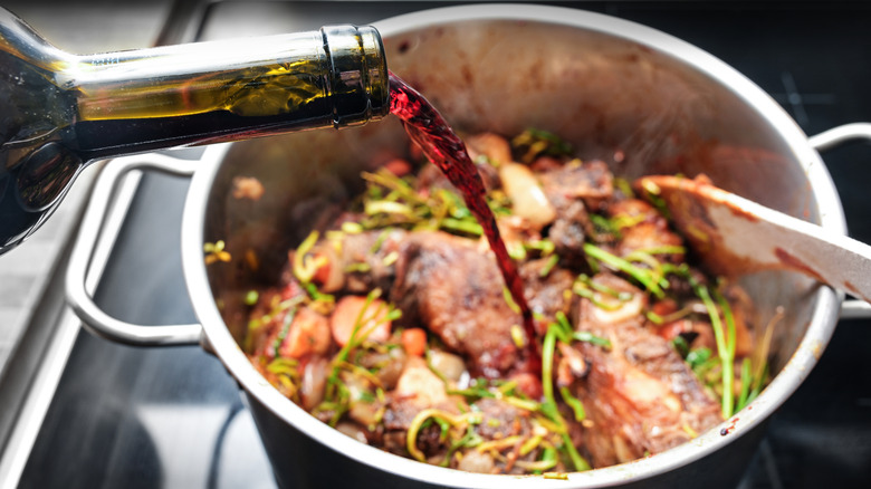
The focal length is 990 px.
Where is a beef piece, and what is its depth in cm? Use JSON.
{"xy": [635, 386], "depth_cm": 36.9}
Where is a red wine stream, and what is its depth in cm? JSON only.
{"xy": [461, 180], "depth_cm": 34.9}
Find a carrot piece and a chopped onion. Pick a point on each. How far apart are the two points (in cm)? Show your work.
Carrot piece: pixel (362, 315), depth ≈ 39.4 cm
Chopped onion: pixel (526, 194), depth ≈ 42.8 cm
Difference across the image ≈ 8.4 cm
Depth difference = 42.8 - 39.4 = 3.4 cm
Total distance = √(difference across the image² + depth difference²) = √(8.4² + 3.4²) = 9.1 cm
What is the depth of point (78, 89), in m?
0.257
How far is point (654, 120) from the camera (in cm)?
43.1
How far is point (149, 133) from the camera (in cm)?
26.1
